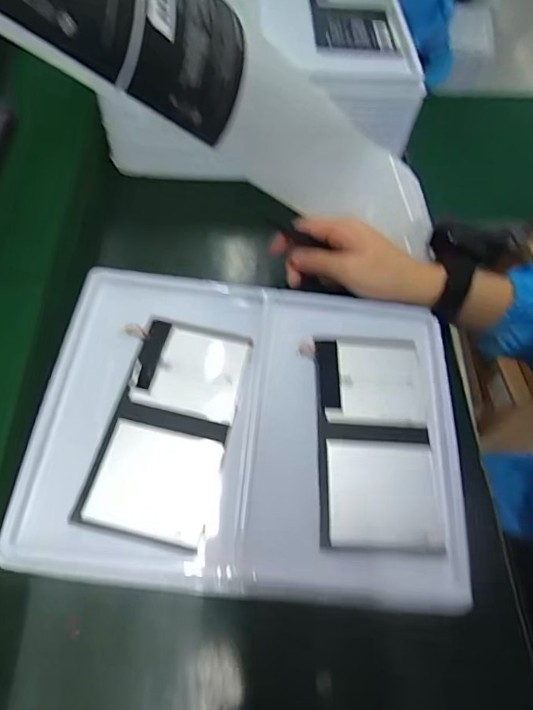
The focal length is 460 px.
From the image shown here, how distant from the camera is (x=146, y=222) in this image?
47.8 cm

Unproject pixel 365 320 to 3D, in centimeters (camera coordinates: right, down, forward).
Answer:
(9.0, -3.2, 42.4)

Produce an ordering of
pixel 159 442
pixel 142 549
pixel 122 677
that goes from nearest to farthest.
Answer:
pixel 142 549, pixel 159 442, pixel 122 677

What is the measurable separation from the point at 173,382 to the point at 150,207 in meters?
0.195

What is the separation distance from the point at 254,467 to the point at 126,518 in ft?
0.320

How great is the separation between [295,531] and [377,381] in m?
0.143

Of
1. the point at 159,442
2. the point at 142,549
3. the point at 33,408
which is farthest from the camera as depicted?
the point at 33,408

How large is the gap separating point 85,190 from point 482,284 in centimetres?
37.8

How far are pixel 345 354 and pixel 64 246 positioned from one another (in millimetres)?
304

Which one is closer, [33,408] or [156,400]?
[156,400]

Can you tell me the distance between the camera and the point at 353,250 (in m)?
0.411

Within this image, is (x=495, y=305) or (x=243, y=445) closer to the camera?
(x=243, y=445)

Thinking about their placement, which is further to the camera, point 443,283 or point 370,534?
point 443,283

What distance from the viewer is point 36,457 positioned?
14.10 inches

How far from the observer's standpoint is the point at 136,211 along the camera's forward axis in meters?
0.465

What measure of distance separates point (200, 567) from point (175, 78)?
28.9 cm

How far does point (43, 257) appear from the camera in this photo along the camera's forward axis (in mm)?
473

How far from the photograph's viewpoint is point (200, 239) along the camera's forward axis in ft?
1.660

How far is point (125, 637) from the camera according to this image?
419mm

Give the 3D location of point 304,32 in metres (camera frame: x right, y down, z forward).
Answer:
(0.050, -0.423, 0.600)

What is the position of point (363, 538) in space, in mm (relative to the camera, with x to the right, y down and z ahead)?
(70, 132, 338)

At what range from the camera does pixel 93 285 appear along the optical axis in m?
0.413

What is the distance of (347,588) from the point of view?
0.320 meters
